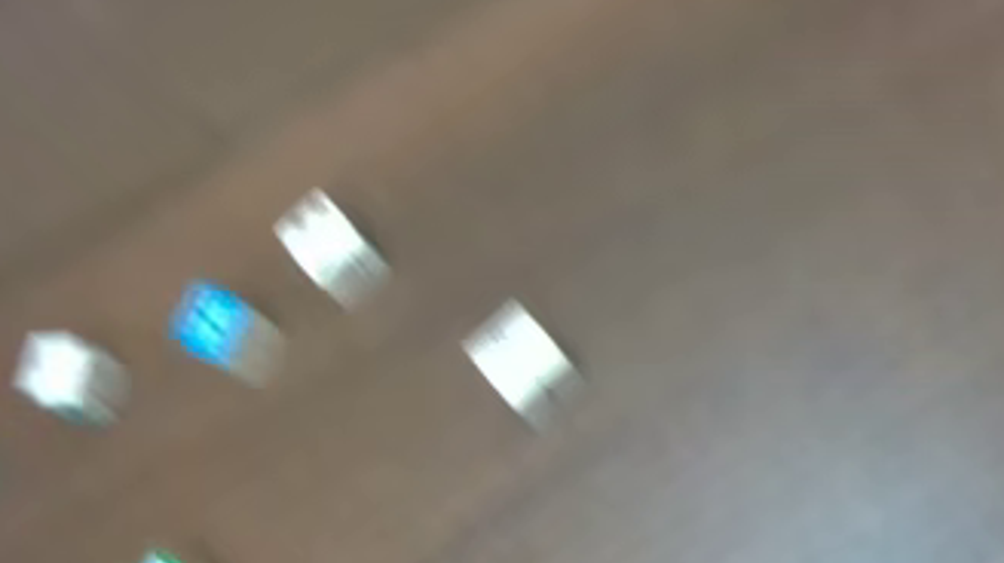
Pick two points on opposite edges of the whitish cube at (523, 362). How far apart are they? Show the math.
Physical span ~ 3.0 cm
Endpoints: (494, 388), (549, 339)
Span in the image = sqrt((549 - 494)**2 + (388 - 339)**2) = 74 px
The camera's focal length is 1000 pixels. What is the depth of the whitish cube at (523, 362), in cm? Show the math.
Depth = focal length * physical span / span in the image = 1000 * 3.0 / 74 = 40.5 cm
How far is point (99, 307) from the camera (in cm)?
53.8
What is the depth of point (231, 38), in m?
0.49
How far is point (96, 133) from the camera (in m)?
0.51
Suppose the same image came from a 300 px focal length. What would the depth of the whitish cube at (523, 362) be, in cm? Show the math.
Depth = focal length * physical span / span in the image = 300 * 3.0 / 74 = 12.2 cm
